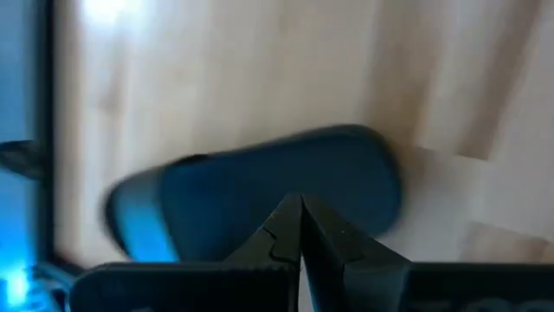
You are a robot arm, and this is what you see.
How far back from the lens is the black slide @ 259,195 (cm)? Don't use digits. Twenty-two centimetres.
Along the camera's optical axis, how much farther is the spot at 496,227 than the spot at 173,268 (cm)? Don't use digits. Fifteen centimetres.
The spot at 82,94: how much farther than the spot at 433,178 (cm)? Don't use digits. Eleven centimetres.
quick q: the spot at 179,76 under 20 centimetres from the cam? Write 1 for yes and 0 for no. 0
